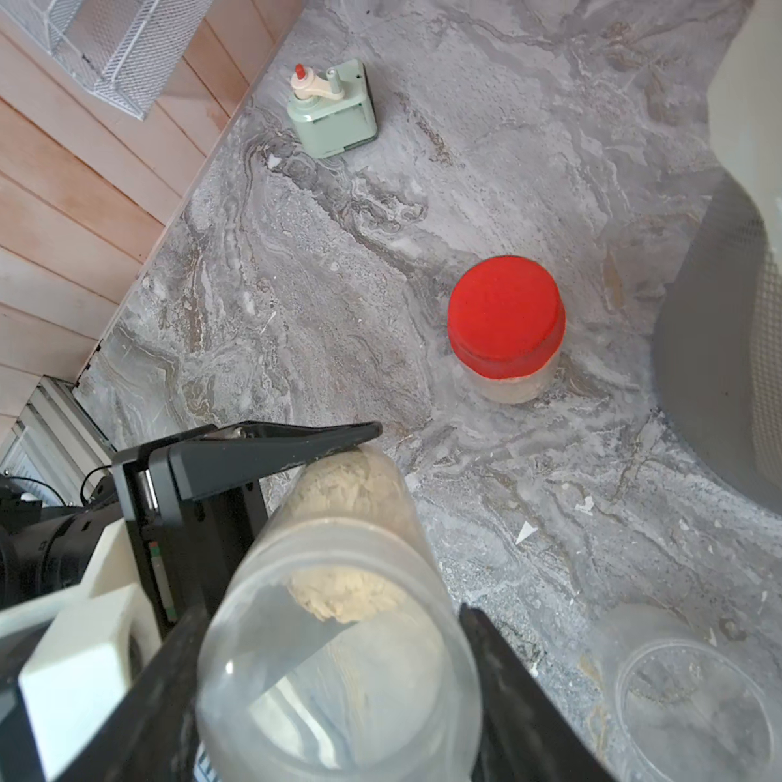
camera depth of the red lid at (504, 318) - 26.5 cm
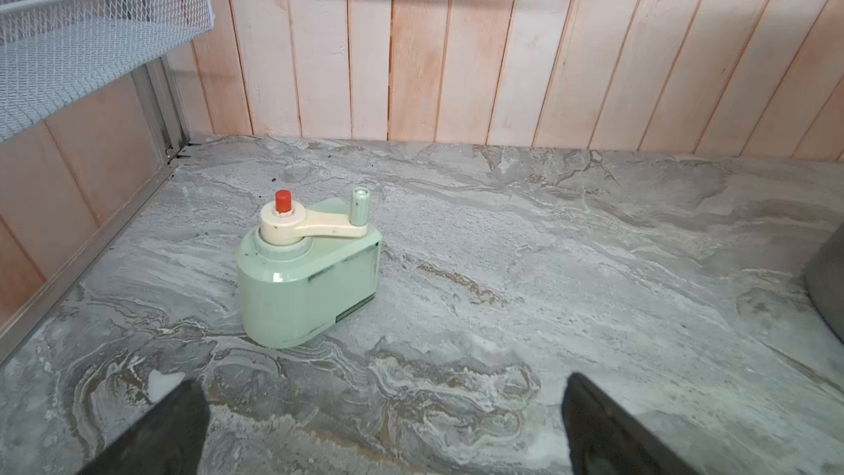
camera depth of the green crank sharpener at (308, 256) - 20.4 cm
